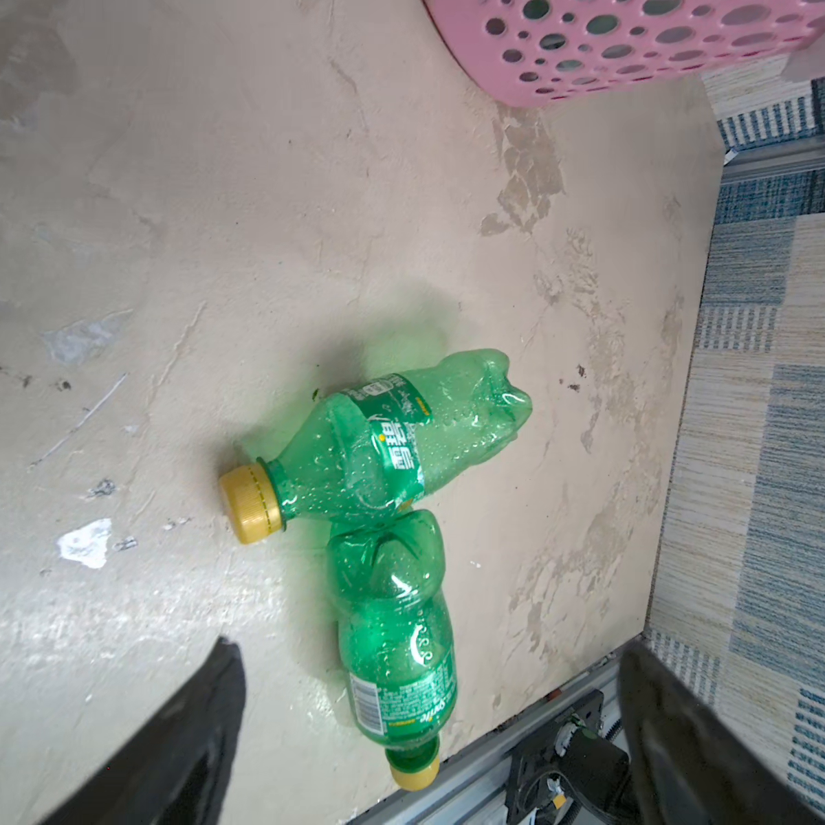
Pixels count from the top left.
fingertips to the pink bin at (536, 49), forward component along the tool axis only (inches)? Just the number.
9
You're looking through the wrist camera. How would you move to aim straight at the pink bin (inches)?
right 2, up 5
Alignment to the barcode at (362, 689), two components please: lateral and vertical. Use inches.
left 1, down 5
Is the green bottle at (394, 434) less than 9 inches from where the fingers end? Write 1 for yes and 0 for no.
1
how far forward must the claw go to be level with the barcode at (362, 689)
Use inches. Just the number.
3
